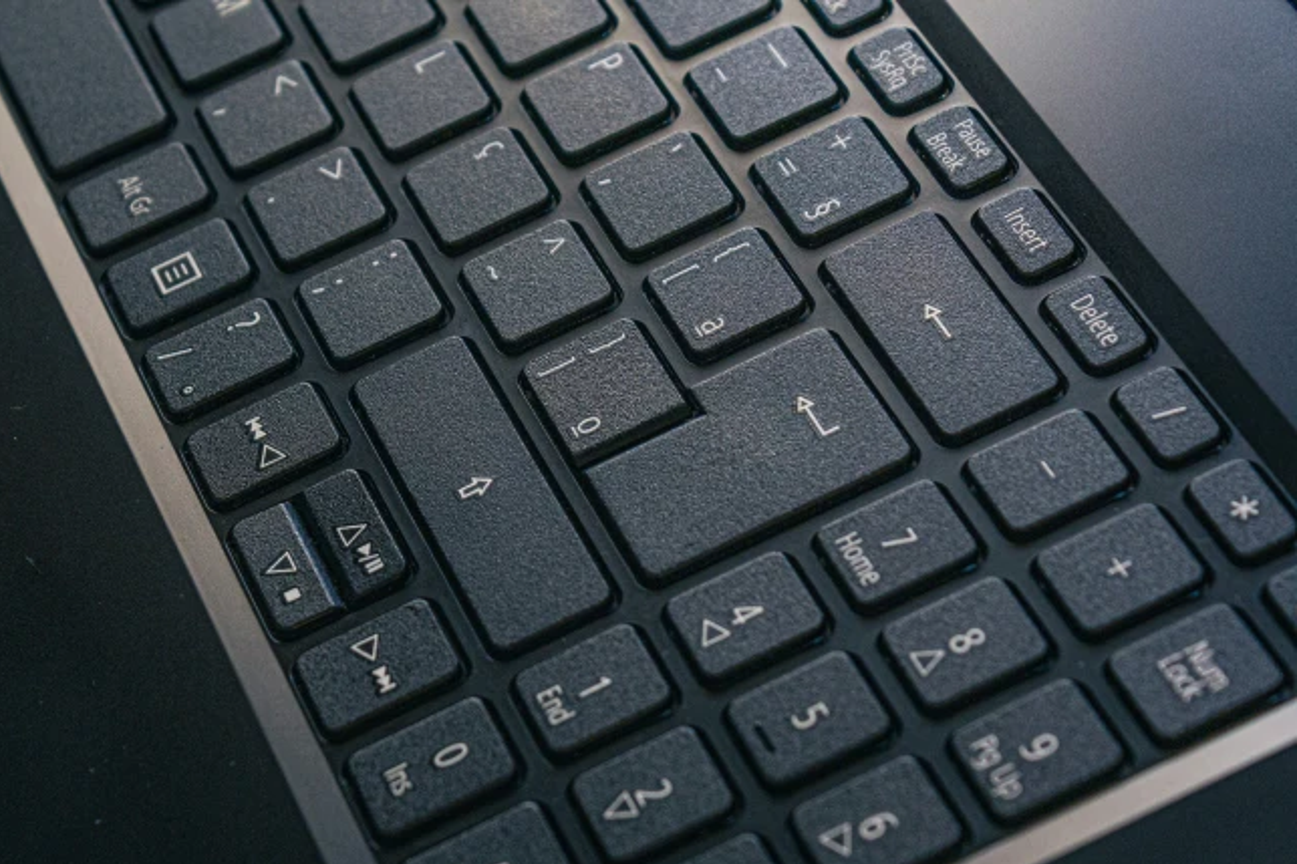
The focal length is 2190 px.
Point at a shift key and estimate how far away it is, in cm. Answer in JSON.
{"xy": [484, 496], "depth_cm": 24.7}
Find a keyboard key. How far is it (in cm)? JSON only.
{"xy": [750, 456], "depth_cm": 24.4}
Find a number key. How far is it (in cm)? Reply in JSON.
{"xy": [877, 828], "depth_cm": 22.9}
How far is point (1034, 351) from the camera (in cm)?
24.4
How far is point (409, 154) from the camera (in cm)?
26.6
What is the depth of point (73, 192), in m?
0.270
